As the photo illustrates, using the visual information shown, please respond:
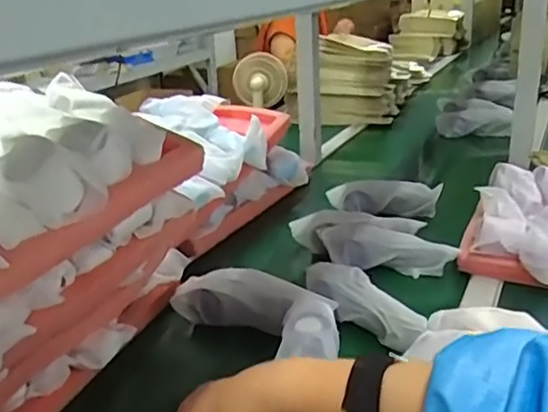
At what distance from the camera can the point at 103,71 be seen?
1233mm

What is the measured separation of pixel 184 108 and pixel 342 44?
0.830 meters

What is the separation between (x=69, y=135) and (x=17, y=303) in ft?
0.528

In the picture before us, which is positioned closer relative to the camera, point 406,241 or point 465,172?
point 406,241

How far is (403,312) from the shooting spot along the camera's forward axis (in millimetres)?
681

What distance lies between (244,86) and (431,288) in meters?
0.939

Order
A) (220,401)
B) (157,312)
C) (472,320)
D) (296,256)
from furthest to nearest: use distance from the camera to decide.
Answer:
1. (296,256)
2. (157,312)
3. (472,320)
4. (220,401)

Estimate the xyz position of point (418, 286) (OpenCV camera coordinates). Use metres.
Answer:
(0.206, 0.115, 0.871)

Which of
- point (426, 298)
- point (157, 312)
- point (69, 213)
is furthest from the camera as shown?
point (426, 298)

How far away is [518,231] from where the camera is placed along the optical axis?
32.36 inches

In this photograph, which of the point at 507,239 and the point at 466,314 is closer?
the point at 466,314

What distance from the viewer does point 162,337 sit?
76.8cm

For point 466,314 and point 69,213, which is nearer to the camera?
point 69,213

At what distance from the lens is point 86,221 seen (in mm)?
551

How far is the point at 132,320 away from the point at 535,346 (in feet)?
1.717

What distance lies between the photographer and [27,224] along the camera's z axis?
526mm

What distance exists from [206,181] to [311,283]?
0.284m

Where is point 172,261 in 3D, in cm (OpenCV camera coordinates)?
(-14.4, 7.9, 85.7)

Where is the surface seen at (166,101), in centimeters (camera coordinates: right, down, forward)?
(-21.7, -21.1, 122.2)

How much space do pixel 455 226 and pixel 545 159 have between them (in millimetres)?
481

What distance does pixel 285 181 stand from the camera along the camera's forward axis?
3.810 ft

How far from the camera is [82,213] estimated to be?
551mm

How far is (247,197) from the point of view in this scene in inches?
41.55
